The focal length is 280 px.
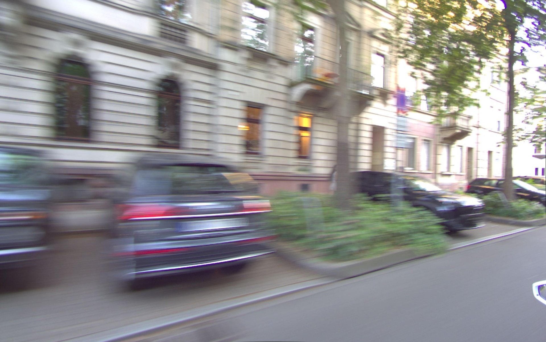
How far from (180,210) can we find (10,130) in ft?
22.4

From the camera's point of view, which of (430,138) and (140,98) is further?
(430,138)

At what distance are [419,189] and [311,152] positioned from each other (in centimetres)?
562

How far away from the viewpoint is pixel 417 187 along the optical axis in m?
7.56

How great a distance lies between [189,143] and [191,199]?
6.67 metres

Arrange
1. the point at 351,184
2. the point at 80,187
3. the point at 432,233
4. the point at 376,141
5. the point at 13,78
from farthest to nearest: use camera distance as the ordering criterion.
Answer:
the point at 376,141
the point at 80,187
the point at 13,78
the point at 432,233
the point at 351,184

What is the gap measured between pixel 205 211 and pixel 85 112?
12.7 meters

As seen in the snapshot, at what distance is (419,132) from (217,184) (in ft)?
56.3

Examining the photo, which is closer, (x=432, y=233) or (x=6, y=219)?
(x=6, y=219)

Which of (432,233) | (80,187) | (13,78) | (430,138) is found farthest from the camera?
(430,138)

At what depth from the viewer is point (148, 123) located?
8609 mm

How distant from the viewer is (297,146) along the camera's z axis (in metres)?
12.4

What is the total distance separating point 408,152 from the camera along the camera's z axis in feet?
57.2

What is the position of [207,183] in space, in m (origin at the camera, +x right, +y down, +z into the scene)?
(-0.82, 0.12, 3.37)

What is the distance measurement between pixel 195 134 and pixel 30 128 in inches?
166

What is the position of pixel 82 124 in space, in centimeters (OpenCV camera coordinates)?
(-851, -204, 1236)

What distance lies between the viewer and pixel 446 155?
62.9ft

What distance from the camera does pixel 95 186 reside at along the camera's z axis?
787 cm

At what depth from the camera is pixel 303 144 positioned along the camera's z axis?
44.1ft

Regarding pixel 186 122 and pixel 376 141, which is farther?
pixel 376 141

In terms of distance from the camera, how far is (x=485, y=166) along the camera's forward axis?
2380 cm

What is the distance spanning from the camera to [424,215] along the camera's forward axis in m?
5.87

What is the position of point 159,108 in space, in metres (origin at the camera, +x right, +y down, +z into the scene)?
(-5.98, -3.21, 14.43)
